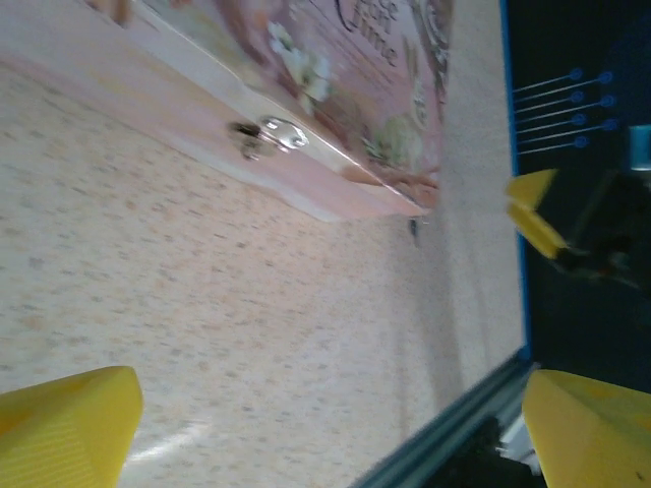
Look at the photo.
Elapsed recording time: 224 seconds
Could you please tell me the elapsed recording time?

224 seconds

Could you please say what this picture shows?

It shows a pink, flower-decorated case with a metal clasp on a pale surface, with yellow gripper fingertips at the lower edges and a dark panel edged in blue on the right.

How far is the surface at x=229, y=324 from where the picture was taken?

23.0 cm

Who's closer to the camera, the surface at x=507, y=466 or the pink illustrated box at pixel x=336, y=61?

the pink illustrated box at pixel x=336, y=61

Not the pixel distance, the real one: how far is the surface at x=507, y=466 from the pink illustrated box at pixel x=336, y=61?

43.8 cm

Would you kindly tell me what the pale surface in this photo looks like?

It is a smooth, cream-coloured surface with tan and brownish speckles.

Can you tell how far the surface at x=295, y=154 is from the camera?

18.4 cm

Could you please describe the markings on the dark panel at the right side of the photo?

It has several pale lines that each end in a small blue circle.

